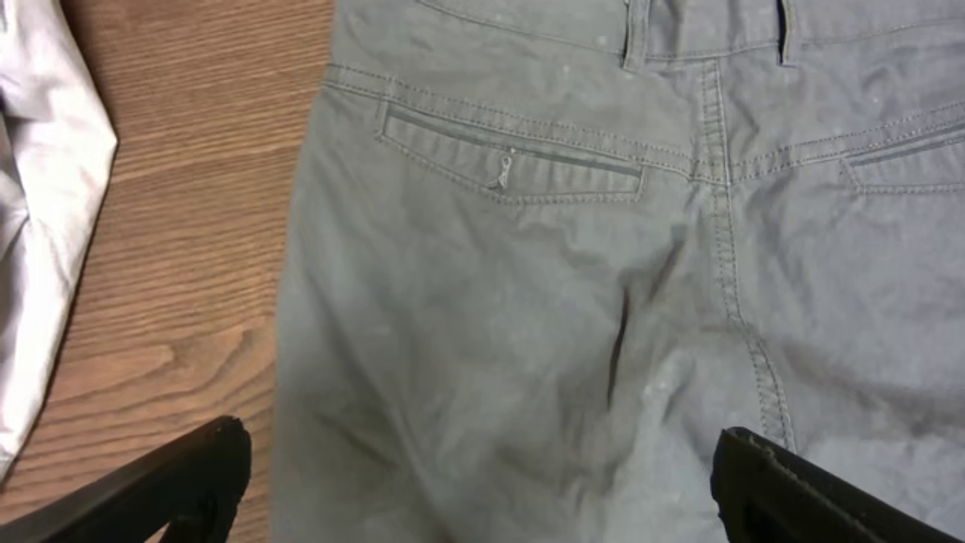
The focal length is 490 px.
Does the slit back pocket at pixel (520,171) fit in 1 centimetre of space side to side? no
From the mid-grey woven shorts at pixel (624,261), how far is the slit back pocket at pixel (520,171)? Roughly is fine. around 7 centimetres
Estimate the actual length of the slit back pocket at pixel (520,171). Roughly is fine. around 14 centimetres
